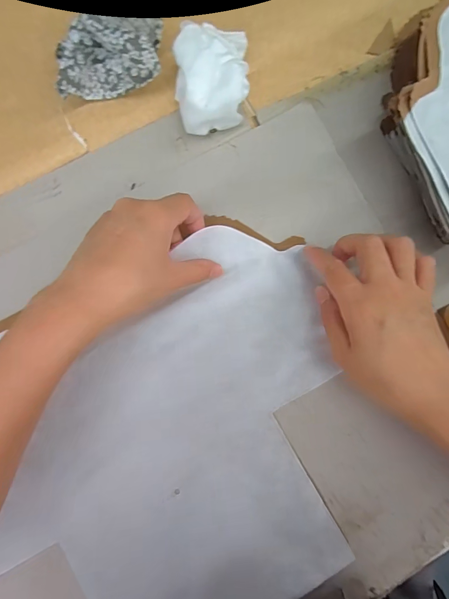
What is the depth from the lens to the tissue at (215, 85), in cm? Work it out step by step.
Edges: (200, 23), (205, 135)
Actual size across the line of sight ≈ 10.2 cm
Size in pixels = √((205 - 200)² + (135 - 23)²) = 112 px
Focal length ≈ 350 px
Distance = focal length · actual size / size in pixels = 350 · 10.2 / 112 = 31.9 cm
